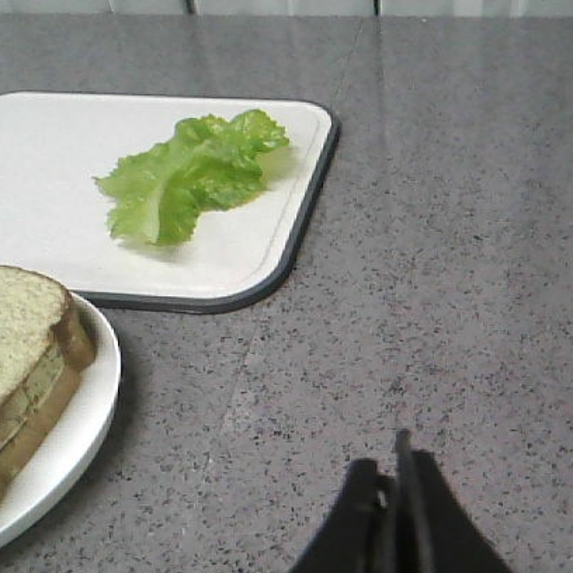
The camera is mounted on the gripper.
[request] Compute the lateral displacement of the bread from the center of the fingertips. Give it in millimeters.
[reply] left by 178
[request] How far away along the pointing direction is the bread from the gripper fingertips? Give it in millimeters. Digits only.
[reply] 206
